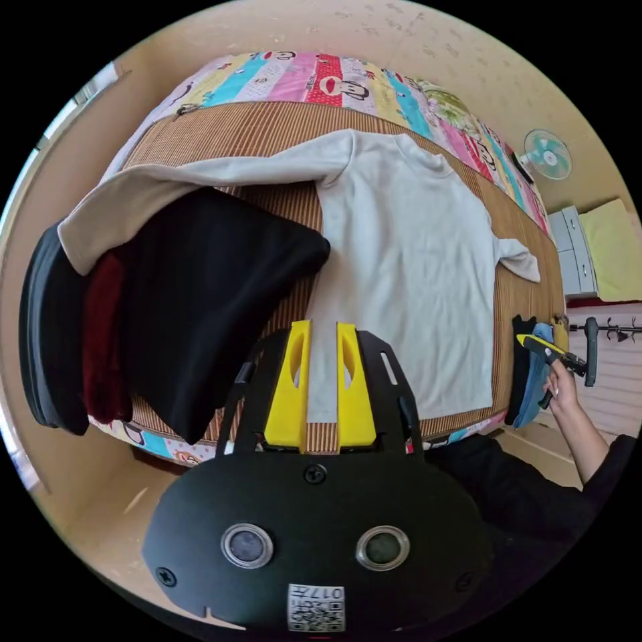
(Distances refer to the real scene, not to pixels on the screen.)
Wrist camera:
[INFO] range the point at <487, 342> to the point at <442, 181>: 402 mm
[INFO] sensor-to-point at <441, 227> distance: 324 mm
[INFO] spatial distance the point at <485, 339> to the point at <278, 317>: 468 mm
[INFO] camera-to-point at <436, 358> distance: 339 mm
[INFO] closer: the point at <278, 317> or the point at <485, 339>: the point at <278, 317>
